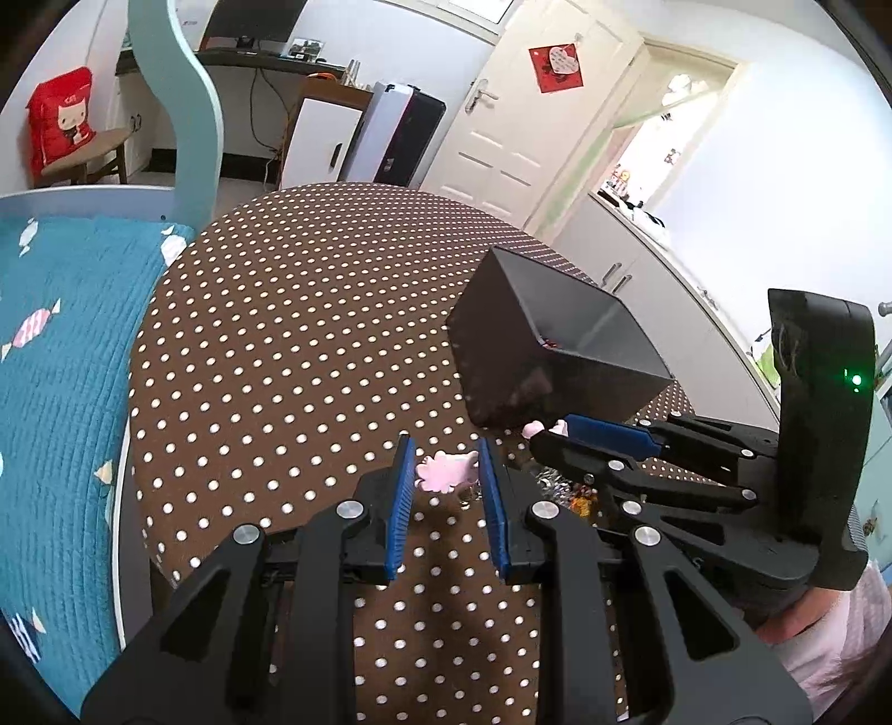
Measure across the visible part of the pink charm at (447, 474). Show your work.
Real span ≈ 1.6 cm
Edges: (446, 453), (448, 493)
Apparent span = √((448 - 446)² + (493 - 453)²) = 40 px
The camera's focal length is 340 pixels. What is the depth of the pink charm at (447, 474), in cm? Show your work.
Distance from the camera = focal length · real span / apparent span = 340 · 1.6 / 40 = 13.6 cm
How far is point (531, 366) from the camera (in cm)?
16.0
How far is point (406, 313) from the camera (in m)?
0.238
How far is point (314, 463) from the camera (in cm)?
13.9
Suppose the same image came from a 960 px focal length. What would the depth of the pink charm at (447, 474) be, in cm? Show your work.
Distance from the camera = focal length · real span / apparent span = 960 · 1.6 / 40 = 38.4 cm
